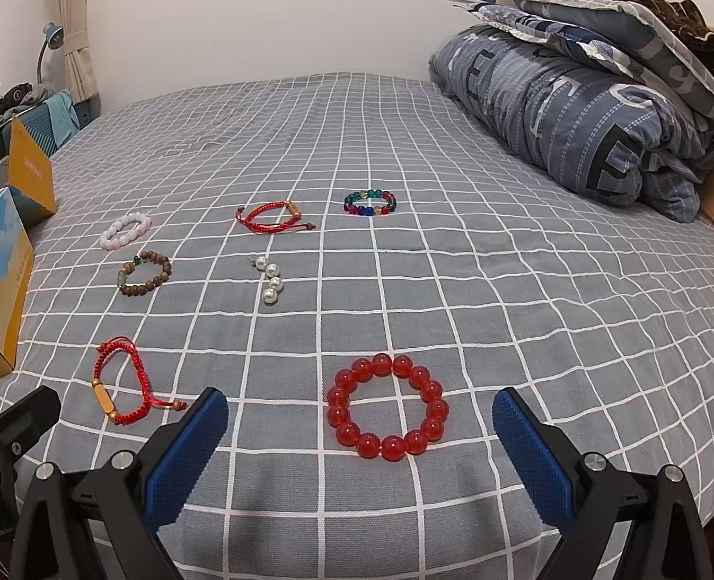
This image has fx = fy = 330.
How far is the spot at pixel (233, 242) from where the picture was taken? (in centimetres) approx. 30.9 centimetres
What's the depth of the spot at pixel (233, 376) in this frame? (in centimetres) approx. 19.9 centimetres
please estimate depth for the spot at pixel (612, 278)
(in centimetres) approx. 27.4 centimetres
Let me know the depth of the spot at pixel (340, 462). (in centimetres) approx. 15.9 centimetres
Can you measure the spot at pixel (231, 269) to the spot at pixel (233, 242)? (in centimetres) approx. 4.5 centimetres
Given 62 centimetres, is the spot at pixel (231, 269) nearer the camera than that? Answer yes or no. yes
